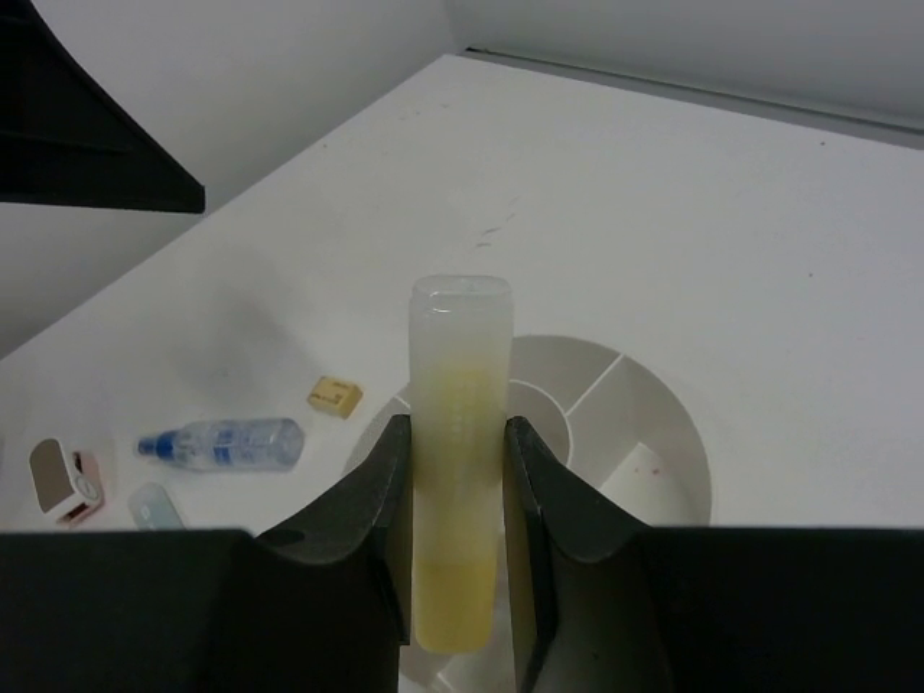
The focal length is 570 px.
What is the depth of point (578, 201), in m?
0.459
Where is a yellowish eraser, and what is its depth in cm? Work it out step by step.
Position in the image: (335, 396)
Endpoints: (329, 413), (340, 380)
Span in pixels = √((340 - 329)² + (413 - 380)²) = 35 px
Physical span ≈ 2.4 cm
Depth = focal length × physical span / span in pixels = 570 × 2.4 / 35 = 39.1 cm
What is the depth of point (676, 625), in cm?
3.8
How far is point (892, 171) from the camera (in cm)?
37.3
